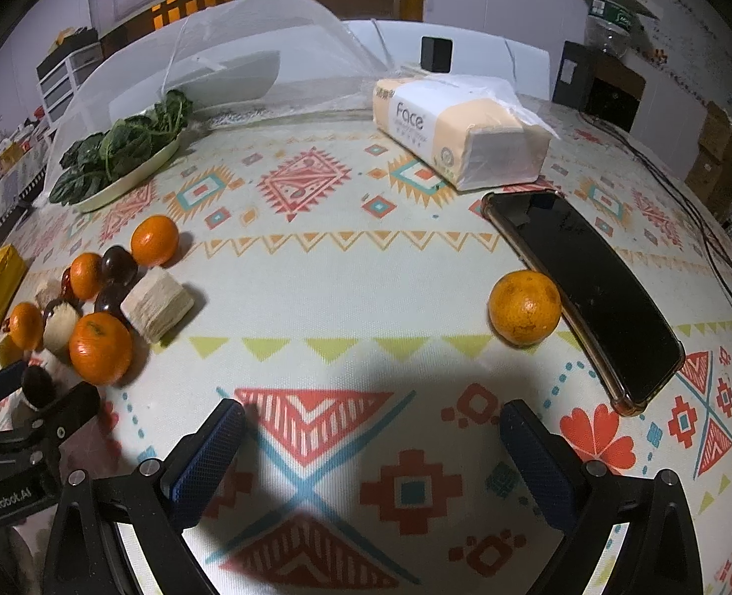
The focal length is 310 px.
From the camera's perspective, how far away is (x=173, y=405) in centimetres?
11.3

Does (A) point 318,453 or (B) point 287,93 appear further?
(B) point 287,93

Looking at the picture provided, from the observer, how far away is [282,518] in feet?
0.286

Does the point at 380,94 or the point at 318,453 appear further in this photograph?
the point at 380,94

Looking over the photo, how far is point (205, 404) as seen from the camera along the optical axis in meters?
0.114

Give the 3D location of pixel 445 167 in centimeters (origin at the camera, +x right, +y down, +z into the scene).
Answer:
(5.4, -9.1, 19.4)

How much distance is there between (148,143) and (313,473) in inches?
12.75

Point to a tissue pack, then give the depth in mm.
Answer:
(457,130), 167 mm

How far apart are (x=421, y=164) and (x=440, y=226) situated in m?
0.082

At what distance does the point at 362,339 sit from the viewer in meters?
0.134

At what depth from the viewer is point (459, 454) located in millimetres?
101

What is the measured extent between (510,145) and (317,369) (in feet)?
0.623

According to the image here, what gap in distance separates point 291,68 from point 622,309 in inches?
15.71

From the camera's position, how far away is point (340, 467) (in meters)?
0.100

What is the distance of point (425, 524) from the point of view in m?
0.085

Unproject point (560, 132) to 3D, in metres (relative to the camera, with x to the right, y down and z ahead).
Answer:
(0.274, -0.240, 0.323)

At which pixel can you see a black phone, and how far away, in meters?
(585, 289), 0.133 meters

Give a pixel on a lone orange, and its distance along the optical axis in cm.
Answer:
(523, 306), 10.9 cm

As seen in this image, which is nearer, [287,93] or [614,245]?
[614,245]

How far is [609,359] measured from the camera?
0.108m
